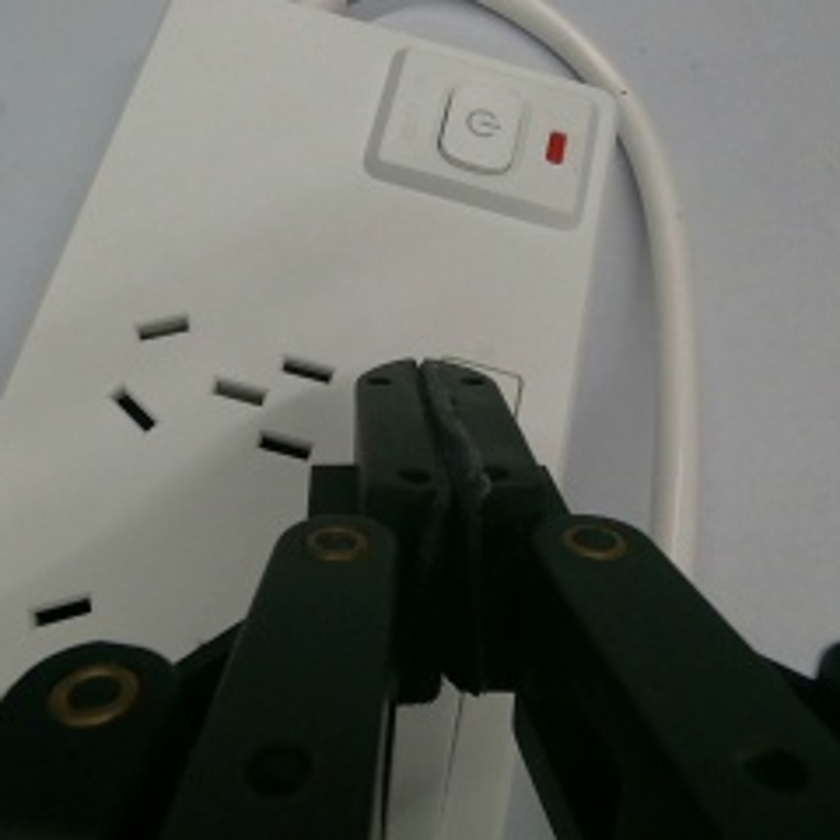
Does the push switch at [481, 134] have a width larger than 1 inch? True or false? false
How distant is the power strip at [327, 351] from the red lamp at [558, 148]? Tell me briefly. They're about 2.2 inches apart.
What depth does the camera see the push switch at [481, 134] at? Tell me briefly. Maybe 5.2 inches.
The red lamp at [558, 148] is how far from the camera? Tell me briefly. Estimated at 5.3 inches.
